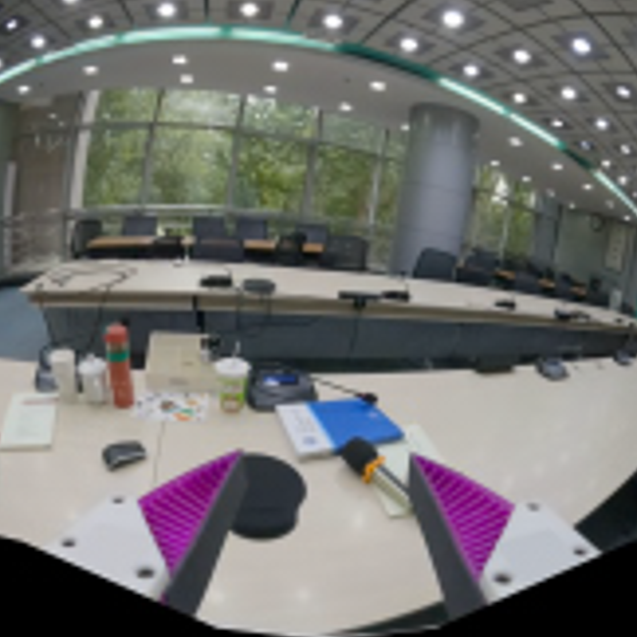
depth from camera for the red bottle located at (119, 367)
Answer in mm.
782 millimetres
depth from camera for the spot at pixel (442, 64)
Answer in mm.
2911 millimetres
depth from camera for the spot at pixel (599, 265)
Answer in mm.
7235 millimetres
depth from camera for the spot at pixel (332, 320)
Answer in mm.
2490 millimetres
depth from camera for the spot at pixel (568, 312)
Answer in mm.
2988 millimetres
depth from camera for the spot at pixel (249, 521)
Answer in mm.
553 millimetres
